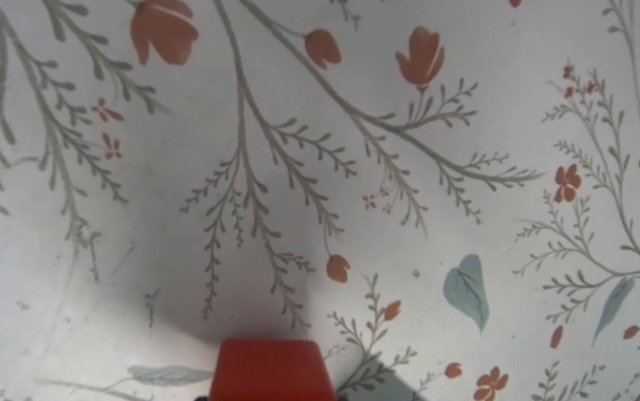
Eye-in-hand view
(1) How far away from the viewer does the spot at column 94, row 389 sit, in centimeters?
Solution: 9.5 cm.
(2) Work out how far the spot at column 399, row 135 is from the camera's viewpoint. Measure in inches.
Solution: 4.7 in.
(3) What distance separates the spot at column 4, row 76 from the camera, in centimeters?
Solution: 7.3 cm.
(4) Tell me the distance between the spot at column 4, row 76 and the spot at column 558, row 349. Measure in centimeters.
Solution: 21.9 cm.
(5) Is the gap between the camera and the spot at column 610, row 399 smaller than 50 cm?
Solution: Yes.
